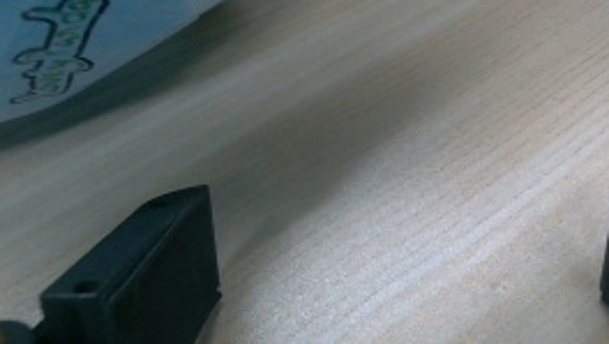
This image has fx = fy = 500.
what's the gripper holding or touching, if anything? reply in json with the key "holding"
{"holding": null}
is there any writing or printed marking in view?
yes, there is
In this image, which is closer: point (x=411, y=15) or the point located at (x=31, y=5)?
the point located at (x=31, y=5)
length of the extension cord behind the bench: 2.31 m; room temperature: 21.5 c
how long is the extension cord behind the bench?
2.31 m
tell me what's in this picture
a pale wood-grain surface with black gripper fingers at the lower edges and part of a pale bluish object with dark green outlined markings in the top left corner.
